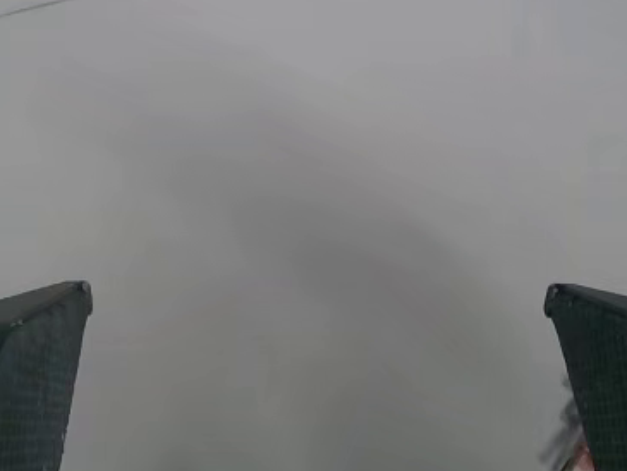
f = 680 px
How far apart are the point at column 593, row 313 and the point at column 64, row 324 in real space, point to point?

69 millimetres

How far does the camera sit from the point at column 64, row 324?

86 millimetres

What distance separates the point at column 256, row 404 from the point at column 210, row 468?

19 millimetres

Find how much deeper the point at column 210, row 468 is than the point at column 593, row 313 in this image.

53 millimetres

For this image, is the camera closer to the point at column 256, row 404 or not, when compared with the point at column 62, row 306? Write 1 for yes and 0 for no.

0

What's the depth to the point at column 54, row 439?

83 millimetres

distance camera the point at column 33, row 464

74 millimetres

